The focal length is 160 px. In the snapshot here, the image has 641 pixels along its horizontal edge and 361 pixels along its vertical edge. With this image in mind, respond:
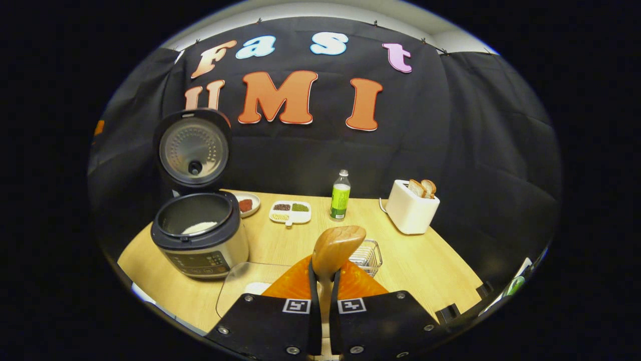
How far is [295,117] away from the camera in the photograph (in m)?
0.673

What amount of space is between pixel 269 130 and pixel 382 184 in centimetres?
66.6

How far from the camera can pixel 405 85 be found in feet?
2.026

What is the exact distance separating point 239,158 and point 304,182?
375 millimetres

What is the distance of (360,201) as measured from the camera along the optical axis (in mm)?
792

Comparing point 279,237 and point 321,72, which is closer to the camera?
point 279,237

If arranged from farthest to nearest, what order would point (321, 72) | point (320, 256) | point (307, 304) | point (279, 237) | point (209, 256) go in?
1. point (321, 72)
2. point (279, 237)
3. point (209, 256)
4. point (320, 256)
5. point (307, 304)

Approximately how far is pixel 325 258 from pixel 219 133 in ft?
1.258

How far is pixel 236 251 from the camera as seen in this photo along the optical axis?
27.6 cm

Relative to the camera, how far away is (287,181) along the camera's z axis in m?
0.800

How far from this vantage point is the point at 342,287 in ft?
0.262

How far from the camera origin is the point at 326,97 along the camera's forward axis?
649mm

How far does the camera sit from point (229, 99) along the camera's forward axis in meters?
0.608

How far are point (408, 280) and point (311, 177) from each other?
2.143 ft

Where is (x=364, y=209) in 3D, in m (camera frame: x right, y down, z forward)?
(0.197, 0.131, 0.699)

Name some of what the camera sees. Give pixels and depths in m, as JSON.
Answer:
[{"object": "wooden table", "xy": [440, 271], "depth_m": 0.292}]

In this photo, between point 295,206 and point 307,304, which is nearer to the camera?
point 307,304

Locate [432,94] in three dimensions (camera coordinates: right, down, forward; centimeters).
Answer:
(65.3, -59.6, 62.0)
